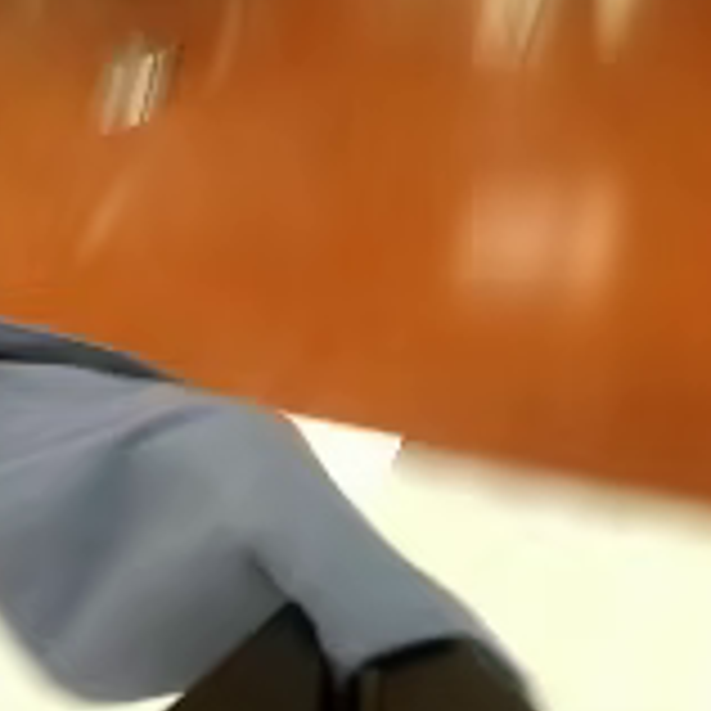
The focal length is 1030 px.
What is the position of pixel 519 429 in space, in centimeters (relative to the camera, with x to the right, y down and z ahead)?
(12.1, 5.5, 76.2)

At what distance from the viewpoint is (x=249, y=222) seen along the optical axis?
824 mm

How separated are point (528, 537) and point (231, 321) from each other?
28.7cm

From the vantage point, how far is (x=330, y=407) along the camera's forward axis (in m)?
0.805

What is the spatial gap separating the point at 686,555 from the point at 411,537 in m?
0.202

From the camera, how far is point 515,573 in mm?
756

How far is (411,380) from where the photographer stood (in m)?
0.785

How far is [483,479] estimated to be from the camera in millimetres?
811

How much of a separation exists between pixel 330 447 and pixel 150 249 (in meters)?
0.221

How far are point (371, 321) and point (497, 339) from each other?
99 millimetres

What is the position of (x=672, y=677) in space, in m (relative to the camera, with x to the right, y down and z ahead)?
(0.211, 0.214, 0.682)

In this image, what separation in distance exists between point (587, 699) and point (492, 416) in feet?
0.689

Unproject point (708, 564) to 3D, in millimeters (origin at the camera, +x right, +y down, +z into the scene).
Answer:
(246, 146, 718)

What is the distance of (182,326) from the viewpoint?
2.751ft

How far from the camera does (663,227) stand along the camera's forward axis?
716 millimetres

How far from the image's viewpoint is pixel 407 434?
780mm

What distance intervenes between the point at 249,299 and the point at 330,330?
2.85 inches

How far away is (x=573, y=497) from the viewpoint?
77.8 centimetres
